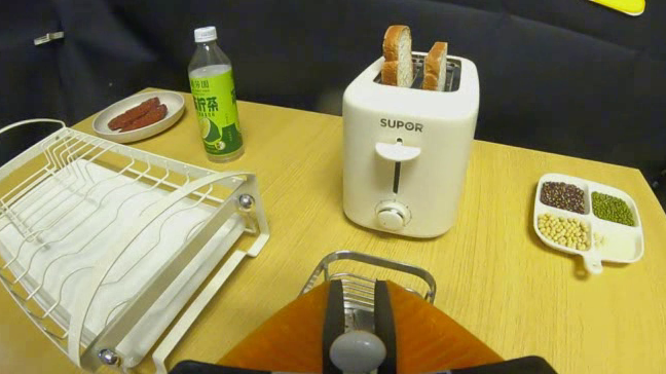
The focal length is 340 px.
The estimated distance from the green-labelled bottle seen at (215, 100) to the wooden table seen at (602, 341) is 54 centimetres.
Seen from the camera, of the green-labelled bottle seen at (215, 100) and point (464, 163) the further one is the green-labelled bottle seen at (215, 100).
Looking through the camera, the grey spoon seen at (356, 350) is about 9 centimetres away.
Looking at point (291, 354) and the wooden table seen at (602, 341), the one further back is the wooden table seen at (602, 341).
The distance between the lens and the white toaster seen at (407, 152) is 27 centimetres.
